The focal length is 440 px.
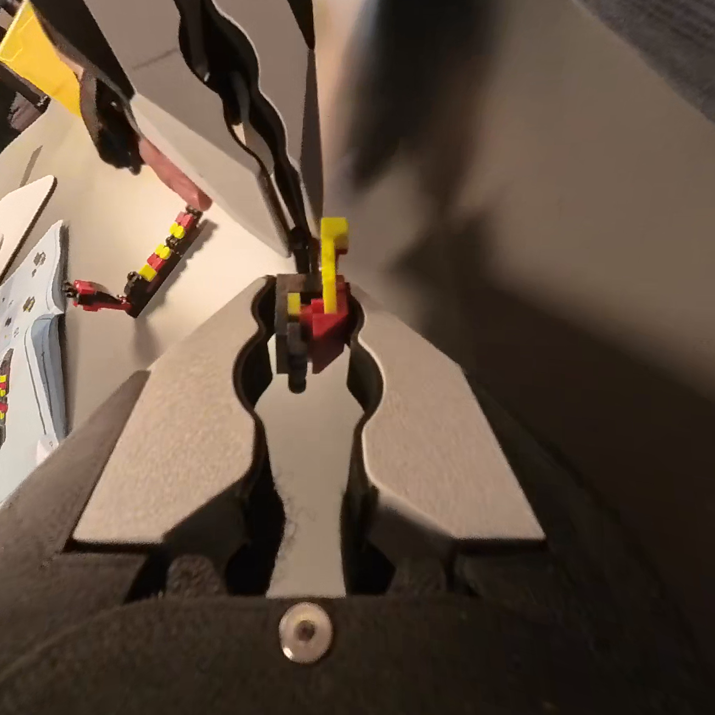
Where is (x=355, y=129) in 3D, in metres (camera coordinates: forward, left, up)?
(0.233, 0.003, 0.125)

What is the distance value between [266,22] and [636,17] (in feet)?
0.441

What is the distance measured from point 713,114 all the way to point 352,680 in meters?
0.186

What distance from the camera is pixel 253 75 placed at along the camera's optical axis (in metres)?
0.137

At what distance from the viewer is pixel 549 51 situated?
19.1 cm

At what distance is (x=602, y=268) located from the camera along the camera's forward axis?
0.481 feet

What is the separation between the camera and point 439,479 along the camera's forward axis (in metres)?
0.076

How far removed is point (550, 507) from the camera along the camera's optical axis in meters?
0.074

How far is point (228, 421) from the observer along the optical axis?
82 mm

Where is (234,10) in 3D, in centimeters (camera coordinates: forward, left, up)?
(13.3, 4.1, 11.3)

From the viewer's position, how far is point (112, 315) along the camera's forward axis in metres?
0.277

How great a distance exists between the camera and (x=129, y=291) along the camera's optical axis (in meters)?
0.254

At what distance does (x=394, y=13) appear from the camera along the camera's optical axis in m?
0.260

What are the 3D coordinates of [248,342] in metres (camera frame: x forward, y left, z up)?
(0.102, 0.026, 0.004)
